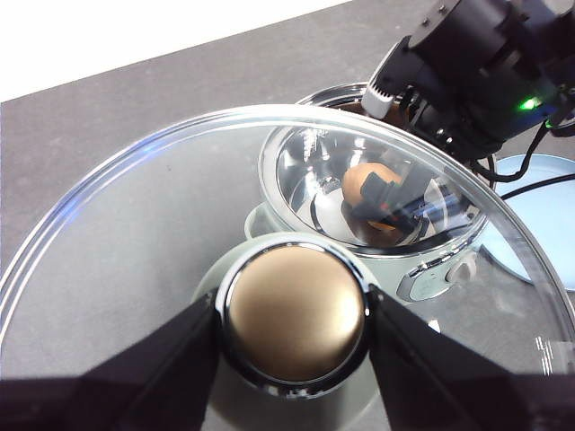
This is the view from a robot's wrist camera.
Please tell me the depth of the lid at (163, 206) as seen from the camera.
57.0 centimetres
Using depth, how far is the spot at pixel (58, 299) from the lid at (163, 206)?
17.1 centimetres
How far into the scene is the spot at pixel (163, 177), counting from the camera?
60.0 centimetres
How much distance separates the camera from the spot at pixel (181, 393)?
9.2 centimetres
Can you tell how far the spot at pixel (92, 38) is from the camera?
72.9 centimetres
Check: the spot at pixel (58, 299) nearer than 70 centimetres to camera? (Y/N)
Y
